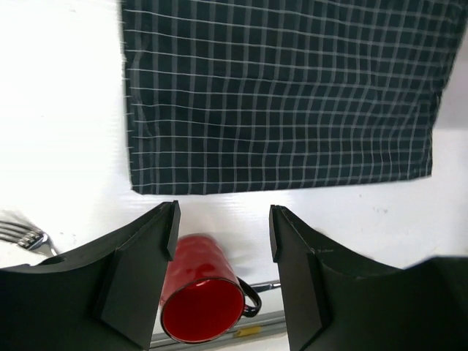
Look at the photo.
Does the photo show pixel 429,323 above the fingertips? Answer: no
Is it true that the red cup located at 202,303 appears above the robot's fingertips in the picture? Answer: no
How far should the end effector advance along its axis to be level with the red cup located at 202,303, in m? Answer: 0.023 meters
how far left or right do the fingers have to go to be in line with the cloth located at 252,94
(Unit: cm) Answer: 2.4 centimeters right
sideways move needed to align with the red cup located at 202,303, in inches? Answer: 1.3 inches left
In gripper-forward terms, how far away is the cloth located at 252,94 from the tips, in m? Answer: 0.179 meters
